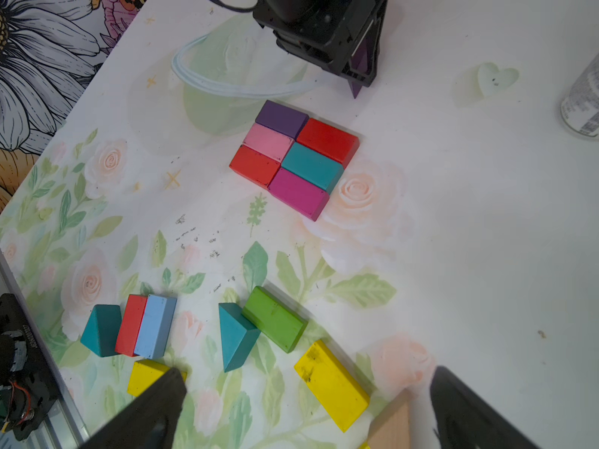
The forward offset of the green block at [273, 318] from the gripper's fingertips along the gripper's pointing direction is 113 millimetres.
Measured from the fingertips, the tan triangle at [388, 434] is 124 millimetres away.
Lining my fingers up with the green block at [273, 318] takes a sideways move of 31 millimetres to the left.
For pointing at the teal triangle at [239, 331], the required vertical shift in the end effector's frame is down.
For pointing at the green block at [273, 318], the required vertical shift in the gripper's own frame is down.
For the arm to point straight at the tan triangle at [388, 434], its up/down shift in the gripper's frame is 105 millimetres down.
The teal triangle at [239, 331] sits 146 millimetres from the gripper's fingertips.
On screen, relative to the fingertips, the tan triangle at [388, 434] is lower.
